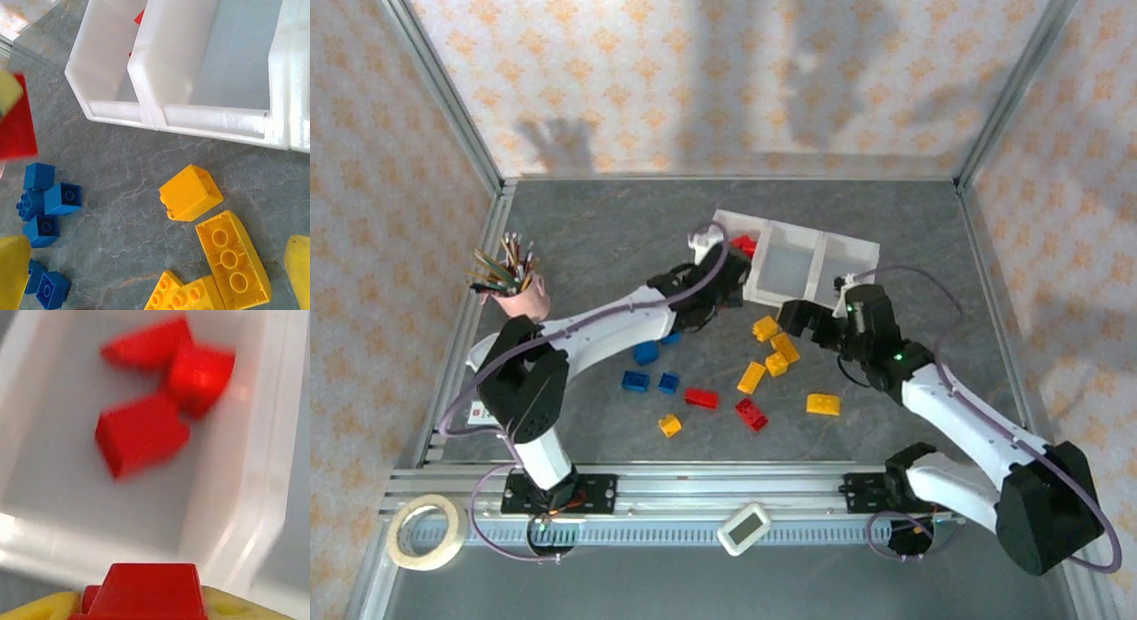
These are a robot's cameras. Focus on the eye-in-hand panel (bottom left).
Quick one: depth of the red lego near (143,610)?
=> approx. 7.5 cm
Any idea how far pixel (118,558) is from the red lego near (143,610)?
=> approx. 12.3 cm
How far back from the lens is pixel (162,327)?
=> approx. 24.2 cm
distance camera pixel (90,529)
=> approx. 23.6 cm
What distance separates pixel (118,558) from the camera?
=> approx. 19.6 cm
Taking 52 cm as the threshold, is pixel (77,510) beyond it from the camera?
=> no
